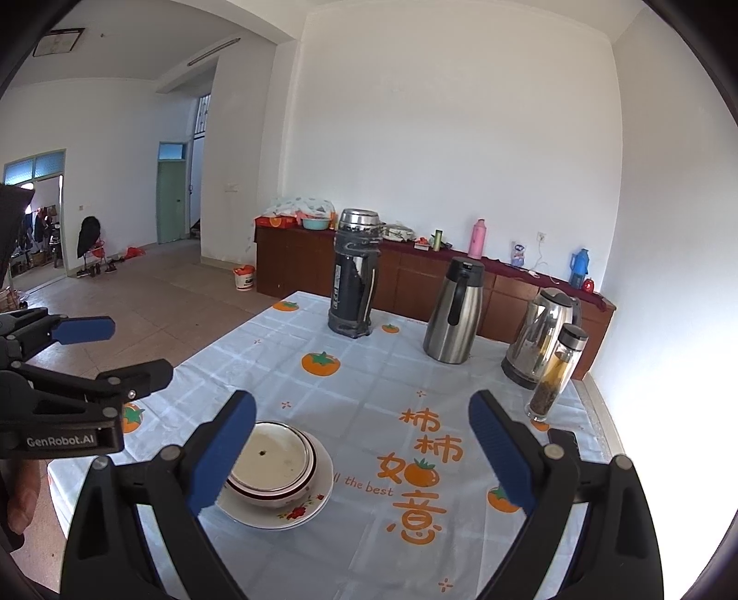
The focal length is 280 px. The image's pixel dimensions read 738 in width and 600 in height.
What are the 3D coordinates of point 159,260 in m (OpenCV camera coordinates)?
(-3.534, -0.977, 3.968)

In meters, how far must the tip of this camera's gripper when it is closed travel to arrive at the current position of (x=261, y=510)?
0.287

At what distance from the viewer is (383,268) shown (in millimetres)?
2469

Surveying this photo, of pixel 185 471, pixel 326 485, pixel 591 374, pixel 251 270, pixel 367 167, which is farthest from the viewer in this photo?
pixel 251 270

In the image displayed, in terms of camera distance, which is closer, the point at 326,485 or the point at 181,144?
the point at 326,485

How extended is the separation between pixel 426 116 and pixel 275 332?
2.620 metres

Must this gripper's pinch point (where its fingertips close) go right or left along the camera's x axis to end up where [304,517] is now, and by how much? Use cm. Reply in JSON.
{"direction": "left", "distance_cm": 6.8}

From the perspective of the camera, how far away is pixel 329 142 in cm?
267.0

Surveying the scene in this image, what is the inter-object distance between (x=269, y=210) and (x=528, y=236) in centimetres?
260.1

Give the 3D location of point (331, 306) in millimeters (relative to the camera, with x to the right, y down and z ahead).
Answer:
(-82, -27, 782)

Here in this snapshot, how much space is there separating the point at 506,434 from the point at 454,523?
13.46 inches

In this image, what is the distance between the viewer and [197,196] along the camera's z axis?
17.038ft

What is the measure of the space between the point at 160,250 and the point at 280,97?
386.3 cm

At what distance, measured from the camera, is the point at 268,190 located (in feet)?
9.982

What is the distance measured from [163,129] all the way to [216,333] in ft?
16.955

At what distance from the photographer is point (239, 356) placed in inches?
24.51

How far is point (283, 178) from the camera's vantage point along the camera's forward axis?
3002 millimetres

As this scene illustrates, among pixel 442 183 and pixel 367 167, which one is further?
pixel 367 167

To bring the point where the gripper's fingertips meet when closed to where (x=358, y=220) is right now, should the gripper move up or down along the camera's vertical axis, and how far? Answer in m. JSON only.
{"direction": "up", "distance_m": 0.271}

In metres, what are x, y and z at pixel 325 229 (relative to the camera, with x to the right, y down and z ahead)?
(-0.355, -0.872, 2.755)

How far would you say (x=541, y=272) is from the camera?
2.297 m

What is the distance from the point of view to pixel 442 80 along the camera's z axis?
6.497 feet

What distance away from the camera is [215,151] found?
3211mm

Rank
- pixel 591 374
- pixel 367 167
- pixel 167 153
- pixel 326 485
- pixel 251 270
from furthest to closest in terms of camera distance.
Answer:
pixel 167 153
pixel 251 270
pixel 367 167
pixel 591 374
pixel 326 485

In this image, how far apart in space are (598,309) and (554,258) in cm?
66.2

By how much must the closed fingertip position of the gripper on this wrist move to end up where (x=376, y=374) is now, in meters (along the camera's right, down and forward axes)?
(0.033, 0.096, 0.501)

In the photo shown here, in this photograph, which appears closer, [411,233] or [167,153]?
[411,233]
